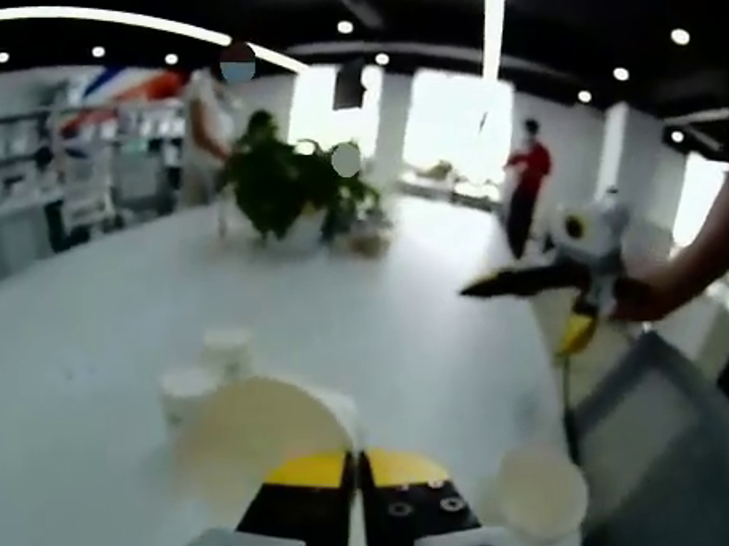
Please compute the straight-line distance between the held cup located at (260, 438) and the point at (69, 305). approx. 61.1 centimeters
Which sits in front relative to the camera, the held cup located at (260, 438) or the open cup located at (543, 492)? the held cup
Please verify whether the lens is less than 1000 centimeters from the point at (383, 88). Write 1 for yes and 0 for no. 1
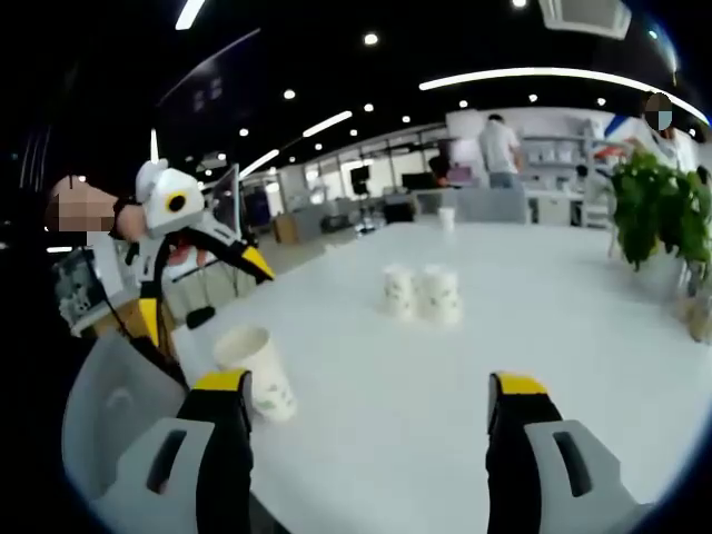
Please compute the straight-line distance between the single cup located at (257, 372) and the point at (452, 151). approx. 363.3 centimeters
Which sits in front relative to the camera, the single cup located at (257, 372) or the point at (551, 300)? the single cup located at (257, 372)
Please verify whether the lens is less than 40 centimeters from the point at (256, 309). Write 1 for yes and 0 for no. 0
